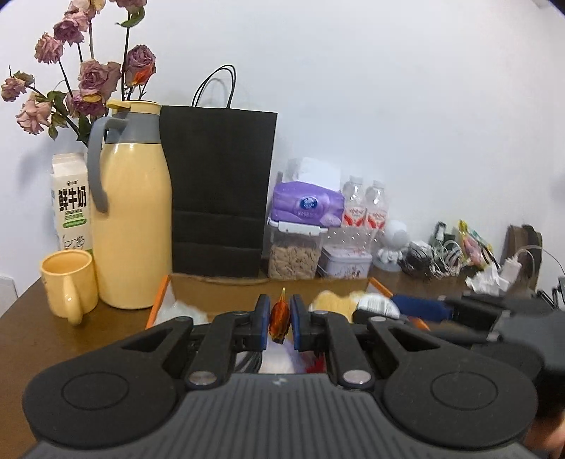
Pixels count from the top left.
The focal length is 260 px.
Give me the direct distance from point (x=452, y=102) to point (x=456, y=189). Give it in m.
0.282m

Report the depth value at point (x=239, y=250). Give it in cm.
50.9cm

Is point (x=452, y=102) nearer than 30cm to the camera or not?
no

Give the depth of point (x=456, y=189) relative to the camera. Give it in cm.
70.5cm

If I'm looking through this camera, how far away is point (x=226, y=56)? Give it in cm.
48.3cm

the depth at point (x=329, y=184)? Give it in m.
0.529m

